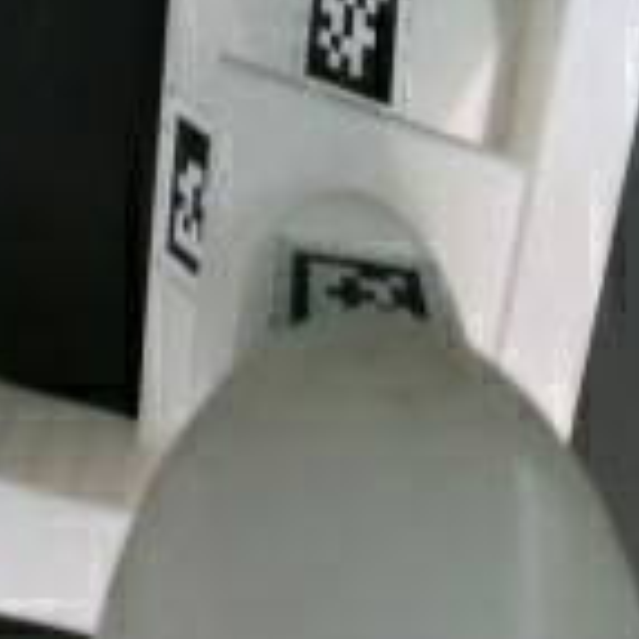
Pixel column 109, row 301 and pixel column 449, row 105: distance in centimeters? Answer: approximately 9.3 cm
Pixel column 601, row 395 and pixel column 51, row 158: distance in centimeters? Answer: approximately 15.7 cm
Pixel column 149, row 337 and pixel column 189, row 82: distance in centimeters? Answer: approximately 4.2 cm
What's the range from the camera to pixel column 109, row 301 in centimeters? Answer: approximately 18.9 cm
